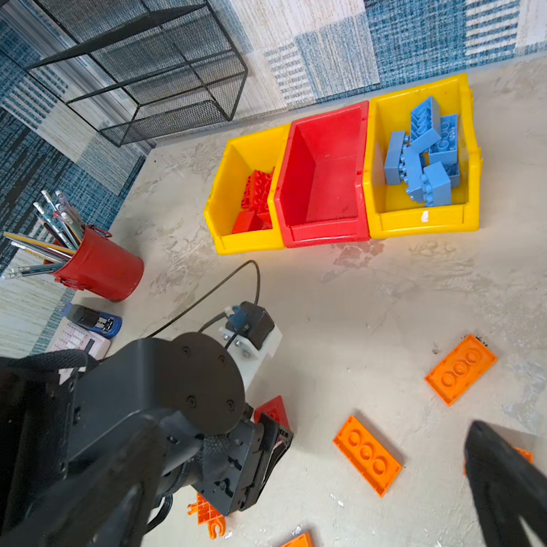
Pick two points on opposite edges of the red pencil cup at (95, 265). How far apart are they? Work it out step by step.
True size ≈ 11.0 cm
Opposite edges: (76, 252), (131, 291)
Size in pixels = √((131 - 76)² + (291 - 252)²) = 67 px
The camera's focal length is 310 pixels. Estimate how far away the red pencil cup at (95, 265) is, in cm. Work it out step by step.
Distance from the camera = focal length × true size / size in pixels = 310 × 11.0 / 67 = 50.9 cm
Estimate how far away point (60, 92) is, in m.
0.67
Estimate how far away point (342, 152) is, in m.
0.50
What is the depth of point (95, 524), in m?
0.07
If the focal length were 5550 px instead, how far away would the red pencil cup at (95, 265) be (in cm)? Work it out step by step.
Distance from the camera = focal length × true size / size in pixels = 5550 × 11.0 / 67 = 911.2 cm
